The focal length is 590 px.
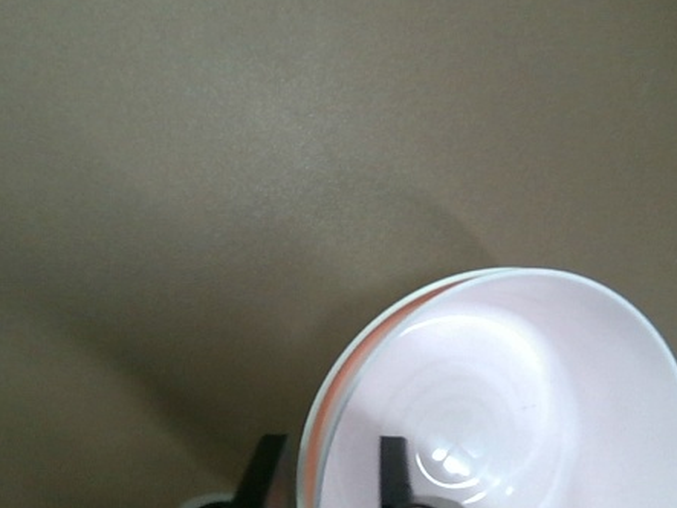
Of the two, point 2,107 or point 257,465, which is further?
point 2,107

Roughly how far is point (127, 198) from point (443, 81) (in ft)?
0.364

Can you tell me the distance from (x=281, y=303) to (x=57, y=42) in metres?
0.107

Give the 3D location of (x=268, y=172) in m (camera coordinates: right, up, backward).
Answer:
(-0.023, 0.027, -0.195)

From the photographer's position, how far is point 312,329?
0.653 ft

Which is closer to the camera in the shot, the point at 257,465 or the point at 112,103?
the point at 257,465

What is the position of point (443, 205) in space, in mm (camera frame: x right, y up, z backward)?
(36, 17, -202)

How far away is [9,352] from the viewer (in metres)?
0.189

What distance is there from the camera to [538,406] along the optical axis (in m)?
0.195

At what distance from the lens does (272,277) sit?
0.645 ft

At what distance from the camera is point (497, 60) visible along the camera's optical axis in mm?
201

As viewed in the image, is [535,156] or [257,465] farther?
[535,156]

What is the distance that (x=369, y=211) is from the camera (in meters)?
0.199

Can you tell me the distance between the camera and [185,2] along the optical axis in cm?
18.9

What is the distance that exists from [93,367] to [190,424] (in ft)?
0.116

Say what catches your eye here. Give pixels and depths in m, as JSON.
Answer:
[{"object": "white bowl", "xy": [317, 461], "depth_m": 0.162}]

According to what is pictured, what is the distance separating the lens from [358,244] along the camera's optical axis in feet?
0.653

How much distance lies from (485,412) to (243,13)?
0.501 ft
